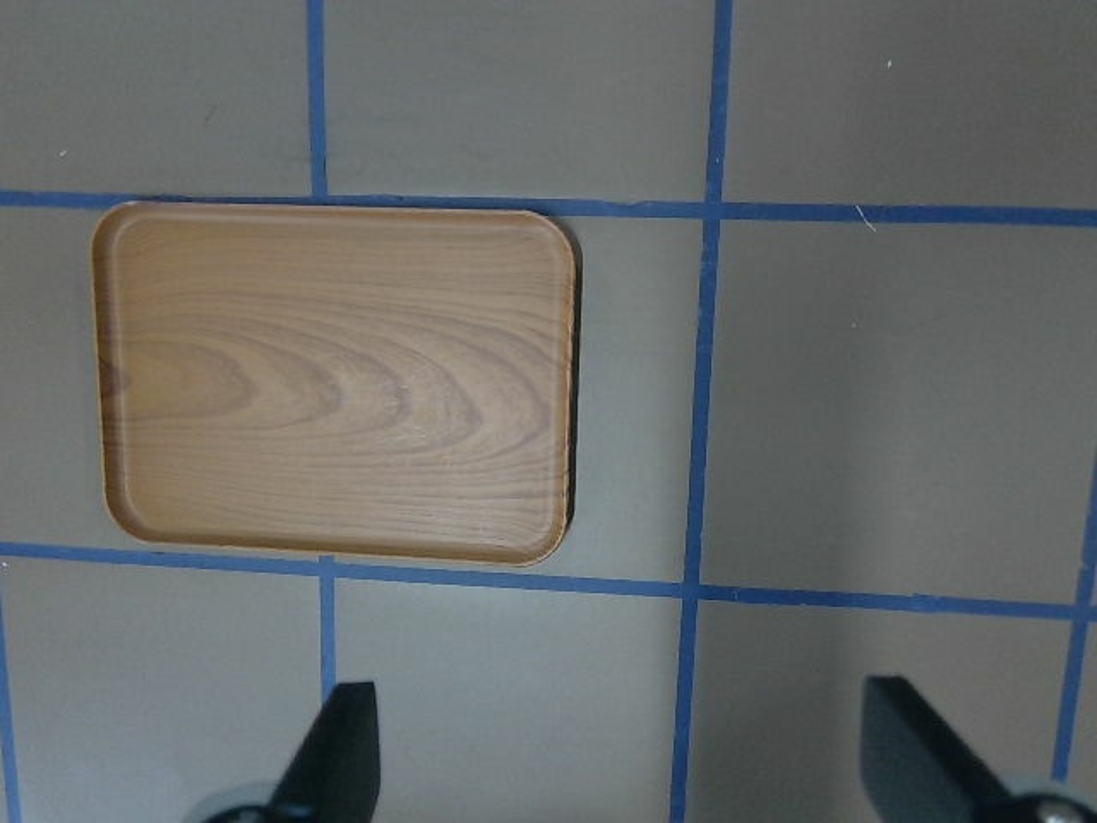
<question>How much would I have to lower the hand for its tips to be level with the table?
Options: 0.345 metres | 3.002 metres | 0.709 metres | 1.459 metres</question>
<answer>0.345 metres</answer>
